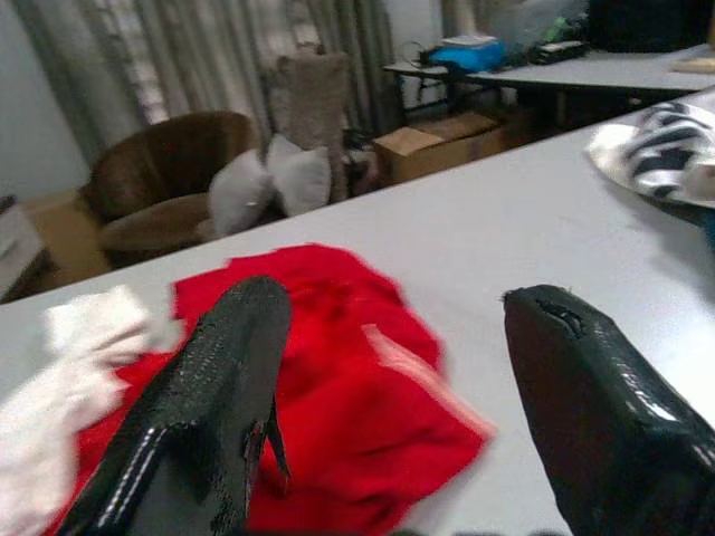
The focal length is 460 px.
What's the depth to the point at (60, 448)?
Estimated at 28.2 cm.
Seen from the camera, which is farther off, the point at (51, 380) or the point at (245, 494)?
That's the point at (51, 380).
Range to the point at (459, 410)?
About 28.9 cm.
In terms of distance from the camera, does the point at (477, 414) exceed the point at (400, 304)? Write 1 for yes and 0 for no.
0
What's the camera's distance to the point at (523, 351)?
The point at (523, 351) sits about 9.2 cm away.
